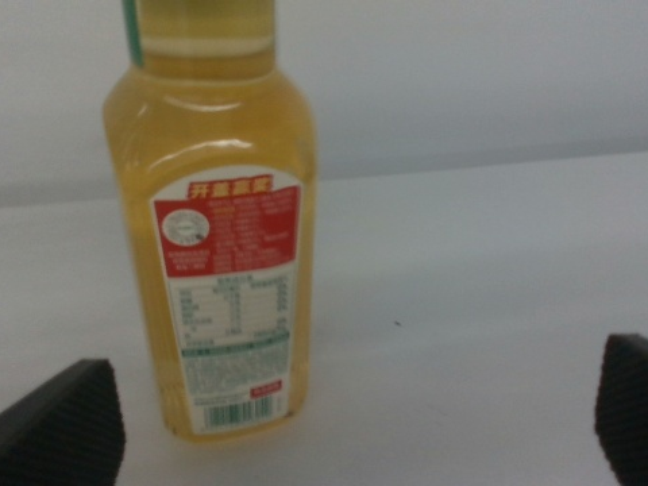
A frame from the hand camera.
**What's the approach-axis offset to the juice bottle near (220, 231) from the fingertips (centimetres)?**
That'd be 7.1 cm.

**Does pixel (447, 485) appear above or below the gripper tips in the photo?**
In the photo, pixel (447, 485) is below the gripper tips.

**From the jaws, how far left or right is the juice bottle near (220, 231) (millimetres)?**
38 mm to the left, more or less.

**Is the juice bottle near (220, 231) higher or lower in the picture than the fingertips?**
The juice bottle near (220, 231) is higher in the picture.

